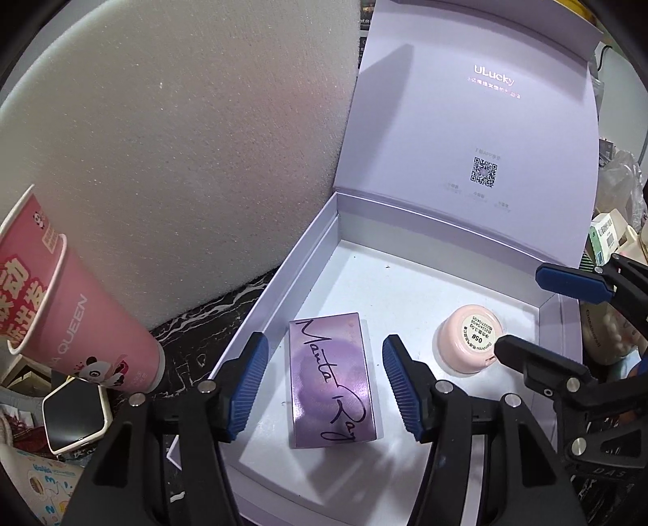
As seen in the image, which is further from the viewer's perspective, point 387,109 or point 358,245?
point 358,245

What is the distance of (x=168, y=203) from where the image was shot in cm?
13.3

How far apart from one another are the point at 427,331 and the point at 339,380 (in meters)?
0.080

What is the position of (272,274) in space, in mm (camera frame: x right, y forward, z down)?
(-46, 225, 1)

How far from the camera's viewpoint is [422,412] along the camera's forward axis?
0.066 m

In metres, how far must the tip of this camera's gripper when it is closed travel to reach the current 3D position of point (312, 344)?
0.035

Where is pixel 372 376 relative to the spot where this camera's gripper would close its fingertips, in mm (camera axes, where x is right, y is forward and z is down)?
(35, 31, 37)

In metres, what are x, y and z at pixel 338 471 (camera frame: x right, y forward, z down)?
(0.010, 0.124, 0.129)

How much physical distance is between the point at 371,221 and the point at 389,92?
0.365 feet

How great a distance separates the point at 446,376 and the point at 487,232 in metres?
0.111

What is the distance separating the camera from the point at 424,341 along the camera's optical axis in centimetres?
17.2

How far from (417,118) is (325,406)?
21.1 centimetres

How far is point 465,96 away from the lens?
12.9cm

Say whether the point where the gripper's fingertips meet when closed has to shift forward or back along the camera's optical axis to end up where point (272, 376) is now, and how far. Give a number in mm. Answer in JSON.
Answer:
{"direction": "forward", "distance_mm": 36}

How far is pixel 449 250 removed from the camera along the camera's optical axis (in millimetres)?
182

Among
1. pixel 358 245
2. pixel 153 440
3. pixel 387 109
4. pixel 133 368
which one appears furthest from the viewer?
pixel 358 245

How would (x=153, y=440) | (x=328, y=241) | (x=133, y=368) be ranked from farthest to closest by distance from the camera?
(x=328, y=241)
(x=133, y=368)
(x=153, y=440)

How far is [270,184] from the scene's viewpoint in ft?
0.550

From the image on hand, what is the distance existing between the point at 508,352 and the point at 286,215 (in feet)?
0.584

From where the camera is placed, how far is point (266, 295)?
14.7cm

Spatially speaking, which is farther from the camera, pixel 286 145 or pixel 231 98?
pixel 286 145

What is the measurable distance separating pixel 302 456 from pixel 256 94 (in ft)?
0.759

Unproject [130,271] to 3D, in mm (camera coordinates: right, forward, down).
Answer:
(-145, 146, -2)

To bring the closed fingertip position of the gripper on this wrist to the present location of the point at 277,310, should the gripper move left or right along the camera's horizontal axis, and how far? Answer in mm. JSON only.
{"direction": "left", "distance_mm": 30}

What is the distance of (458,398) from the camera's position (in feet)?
0.217

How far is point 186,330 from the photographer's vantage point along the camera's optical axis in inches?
7.75

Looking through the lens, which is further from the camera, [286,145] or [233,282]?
[233,282]
